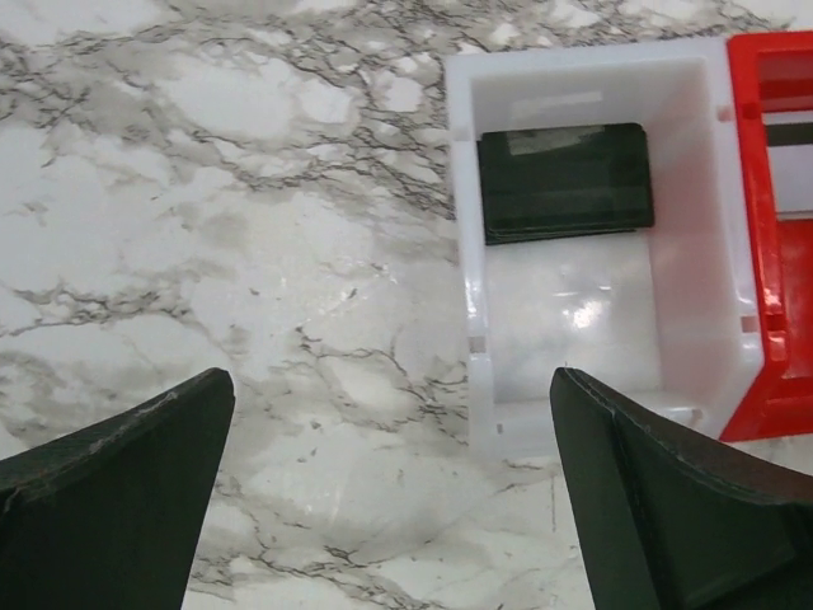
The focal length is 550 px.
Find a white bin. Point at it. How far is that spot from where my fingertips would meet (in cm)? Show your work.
Where the fingertips would meet: at (393, 381), depth ≈ 14.9 cm
White bin: at (626, 305), depth ≈ 30.1 cm
Ahead = object depth - fingertip depth = 30.1 - 14.9 = 15.2 cm
Right of the fingertips ≈ 12.0 cm
Down from the fingertips ≈ -2.2 cm
Straight-line distance = √(ahead² + right² + down²) = √(15.2² + 12.0² + (-2.2)²) = 19.5 cm
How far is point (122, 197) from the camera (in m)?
0.313
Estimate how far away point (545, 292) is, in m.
0.303
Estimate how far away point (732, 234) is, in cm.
22.6
